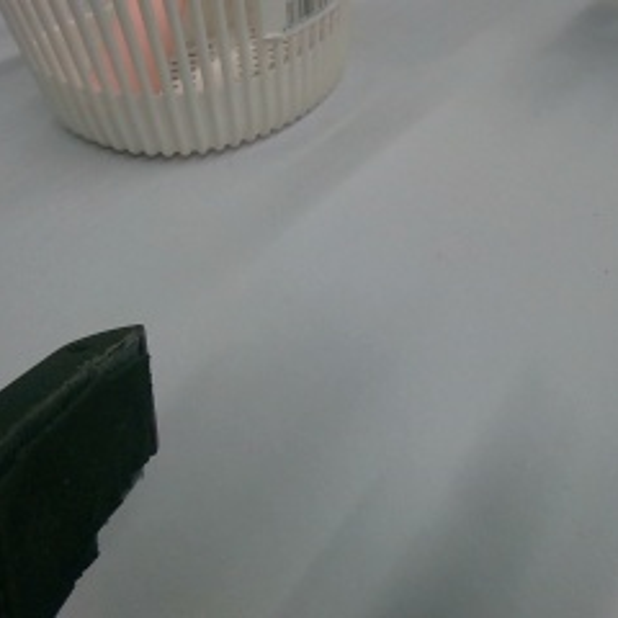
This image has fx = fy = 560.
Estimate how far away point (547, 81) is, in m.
0.31
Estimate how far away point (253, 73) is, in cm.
22.3
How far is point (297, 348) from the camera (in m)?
0.18
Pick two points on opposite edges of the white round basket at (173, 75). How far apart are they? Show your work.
Physical size ≈ 12.9 cm
Edges: (37, 77), (338, 77)
Size in the image = 338 - 37 = 301 px
